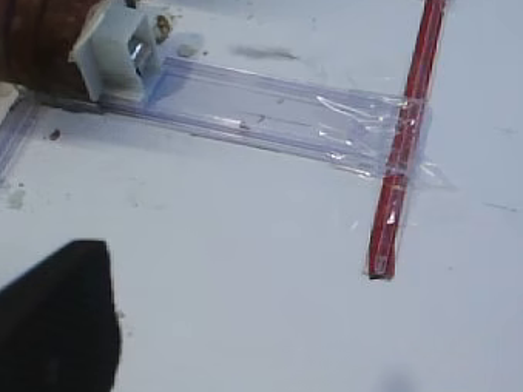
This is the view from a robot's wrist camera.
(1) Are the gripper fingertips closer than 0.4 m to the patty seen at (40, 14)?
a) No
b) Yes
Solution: b
